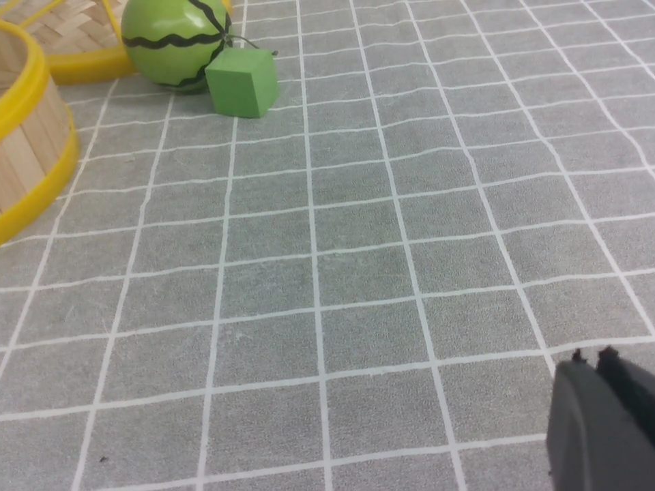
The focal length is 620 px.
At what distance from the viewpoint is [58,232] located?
36.6 cm

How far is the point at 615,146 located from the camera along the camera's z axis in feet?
1.204

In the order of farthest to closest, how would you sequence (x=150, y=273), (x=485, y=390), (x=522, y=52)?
(x=522, y=52)
(x=150, y=273)
(x=485, y=390)

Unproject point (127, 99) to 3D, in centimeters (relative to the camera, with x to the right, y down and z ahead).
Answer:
(-15.2, -11.1, 47.6)

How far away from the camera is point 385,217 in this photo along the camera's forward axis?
34.3cm

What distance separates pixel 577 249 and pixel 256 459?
7.29 inches

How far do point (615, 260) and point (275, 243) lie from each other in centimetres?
17.3

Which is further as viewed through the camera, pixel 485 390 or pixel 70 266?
pixel 70 266

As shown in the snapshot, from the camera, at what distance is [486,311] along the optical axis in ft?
0.939

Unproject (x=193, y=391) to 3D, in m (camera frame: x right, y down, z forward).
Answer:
(-0.059, 0.064, 0.273)

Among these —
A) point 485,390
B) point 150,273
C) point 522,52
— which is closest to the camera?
point 485,390

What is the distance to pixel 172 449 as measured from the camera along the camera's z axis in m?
0.253

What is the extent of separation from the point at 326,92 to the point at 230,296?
0.202 meters

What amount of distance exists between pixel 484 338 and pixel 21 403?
20.8 cm

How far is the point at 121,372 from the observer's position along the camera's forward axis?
285mm

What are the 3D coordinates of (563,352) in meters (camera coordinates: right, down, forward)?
(0.101, 0.046, 0.265)

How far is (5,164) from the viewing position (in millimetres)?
343

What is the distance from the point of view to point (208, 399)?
26.8 cm

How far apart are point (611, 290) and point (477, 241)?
6.8 centimetres

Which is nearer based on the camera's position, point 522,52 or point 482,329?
point 482,329

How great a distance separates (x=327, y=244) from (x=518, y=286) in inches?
3.98

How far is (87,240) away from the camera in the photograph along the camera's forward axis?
1.175 ft
